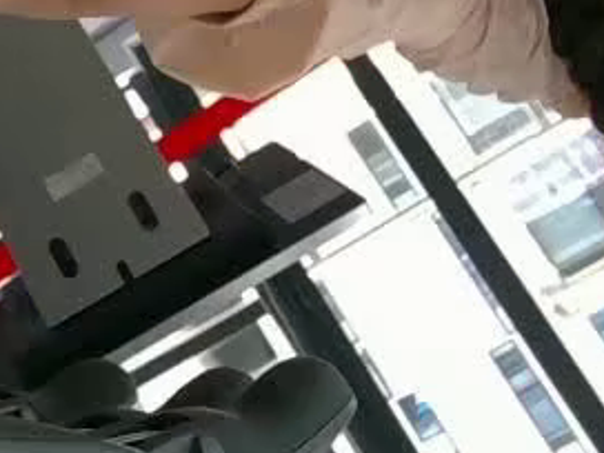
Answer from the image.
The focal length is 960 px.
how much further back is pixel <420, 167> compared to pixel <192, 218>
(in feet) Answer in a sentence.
Taking pixel <192, 218> as the reference, pixel <420, 167> is farther away by 9.8 feet.
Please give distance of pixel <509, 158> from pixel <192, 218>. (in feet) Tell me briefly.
Pixel <509, 158> and pixel <192, 218> sit about 10.1 feet from each other.
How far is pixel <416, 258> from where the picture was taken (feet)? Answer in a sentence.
From the look of it, pixel <416, 258> is 13.2 feet from the camera.
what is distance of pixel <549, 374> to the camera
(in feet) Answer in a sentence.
Relative to the camera, pixel <549, 374> sits at a depth of 12.8 feet.
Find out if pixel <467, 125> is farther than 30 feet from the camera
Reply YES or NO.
NO
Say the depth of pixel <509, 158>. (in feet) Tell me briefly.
In camera coordinates, pixel <509, 158> has a depth of 13.2 feet.
